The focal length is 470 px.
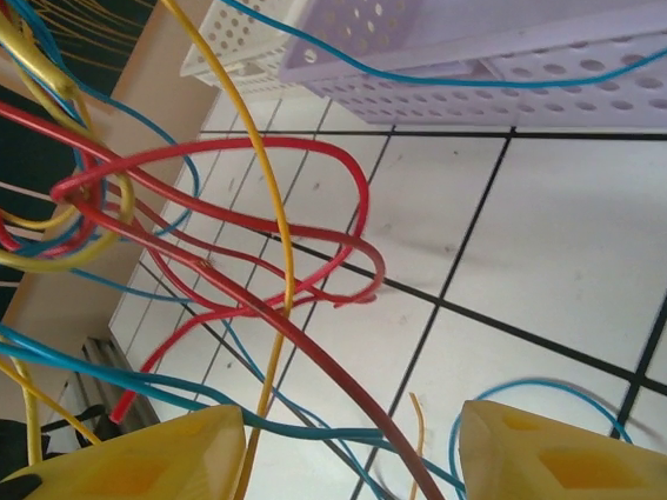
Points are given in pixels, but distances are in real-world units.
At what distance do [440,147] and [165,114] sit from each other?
53.5cm

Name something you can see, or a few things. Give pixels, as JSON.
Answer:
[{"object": "red cable", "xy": [320, 362]}]

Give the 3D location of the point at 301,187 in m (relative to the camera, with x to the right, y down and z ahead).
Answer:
(-0.027, -0.053, 0.397)

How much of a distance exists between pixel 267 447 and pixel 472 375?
0.159 m

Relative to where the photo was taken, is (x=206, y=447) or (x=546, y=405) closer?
(x=206, y=447)

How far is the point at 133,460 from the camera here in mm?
71

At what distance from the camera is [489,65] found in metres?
0.191

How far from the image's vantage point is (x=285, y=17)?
1.864 feet

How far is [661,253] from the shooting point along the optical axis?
17.8 centimetres

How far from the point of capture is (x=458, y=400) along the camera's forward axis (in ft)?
0.719

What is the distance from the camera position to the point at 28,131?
0.612m

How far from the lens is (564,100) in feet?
0.662

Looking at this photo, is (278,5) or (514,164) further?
(278,5)

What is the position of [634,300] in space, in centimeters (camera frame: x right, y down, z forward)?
(11.9, 2.0, 17.9)

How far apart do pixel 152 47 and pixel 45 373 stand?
49.8cm

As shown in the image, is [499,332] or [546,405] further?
[499,332]

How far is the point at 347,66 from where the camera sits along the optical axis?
0.800 ft

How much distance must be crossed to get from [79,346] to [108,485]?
71.9 cm
